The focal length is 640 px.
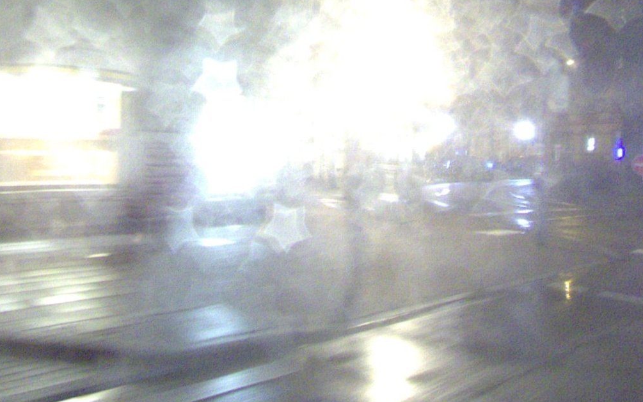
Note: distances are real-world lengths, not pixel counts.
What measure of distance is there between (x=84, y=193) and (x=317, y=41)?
90.2 feet

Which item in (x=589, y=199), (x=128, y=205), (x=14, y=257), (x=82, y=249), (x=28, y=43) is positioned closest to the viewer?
(x=14, y=257)

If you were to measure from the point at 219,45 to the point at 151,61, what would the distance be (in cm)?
156

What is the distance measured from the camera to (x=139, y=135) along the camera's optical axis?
10.8 metres

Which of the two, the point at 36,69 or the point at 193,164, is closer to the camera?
the point at 36,69

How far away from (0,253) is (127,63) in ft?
11.9

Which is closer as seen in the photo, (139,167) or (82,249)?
(82,249)

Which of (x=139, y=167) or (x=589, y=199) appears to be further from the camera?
(x=589, y=199)

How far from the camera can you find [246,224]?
11.5 metres

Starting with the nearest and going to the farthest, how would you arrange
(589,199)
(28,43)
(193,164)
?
(28,43)
(193,164)
(589,199)

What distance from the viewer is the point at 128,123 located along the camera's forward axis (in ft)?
35.1

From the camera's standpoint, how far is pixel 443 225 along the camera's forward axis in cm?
1350

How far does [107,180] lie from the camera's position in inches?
429

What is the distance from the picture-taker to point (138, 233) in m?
9.64

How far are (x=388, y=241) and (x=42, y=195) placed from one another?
5566 millimetres

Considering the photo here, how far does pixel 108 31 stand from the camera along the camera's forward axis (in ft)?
31.2

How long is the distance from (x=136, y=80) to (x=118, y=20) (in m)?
1.04

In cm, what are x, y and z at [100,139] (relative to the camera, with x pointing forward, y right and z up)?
(1074, -389, 104)

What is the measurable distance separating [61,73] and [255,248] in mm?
3745

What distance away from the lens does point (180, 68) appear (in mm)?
11339

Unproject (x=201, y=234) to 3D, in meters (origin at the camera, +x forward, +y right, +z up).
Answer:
(9.87, -1.87, -0.52)

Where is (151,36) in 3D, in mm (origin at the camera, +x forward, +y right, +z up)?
(10907, -3012, 2821)

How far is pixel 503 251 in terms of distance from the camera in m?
10.4
